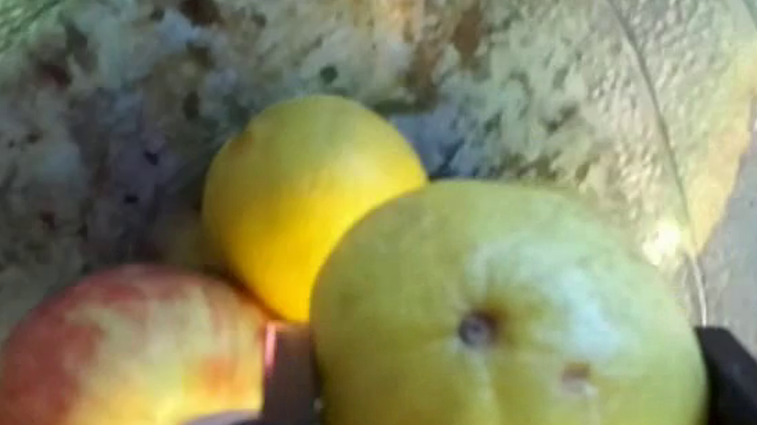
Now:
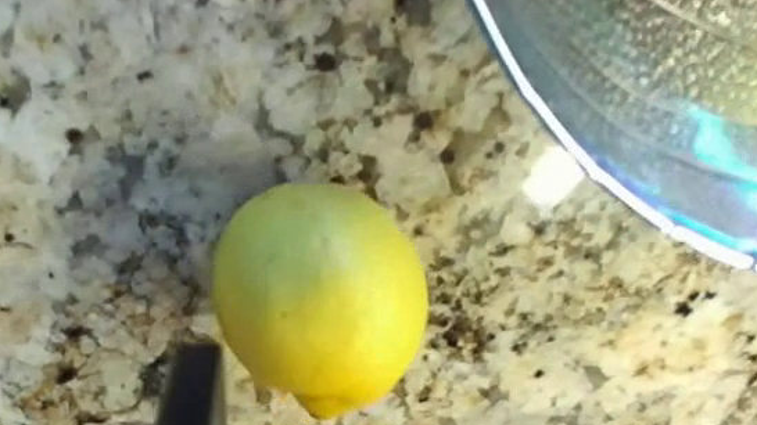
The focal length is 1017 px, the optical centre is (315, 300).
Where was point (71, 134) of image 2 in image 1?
out of view
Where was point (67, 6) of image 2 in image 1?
out of view
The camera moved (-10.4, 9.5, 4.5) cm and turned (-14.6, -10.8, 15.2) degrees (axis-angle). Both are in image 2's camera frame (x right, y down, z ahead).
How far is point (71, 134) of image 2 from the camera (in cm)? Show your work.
Same point in image 1: out of view, so can't triangulate
Depth ≈ 29.5 cm
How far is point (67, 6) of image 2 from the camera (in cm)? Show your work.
Same point in image 1: out of view, so can't triangulate
Depth ≈ 27.4 cm
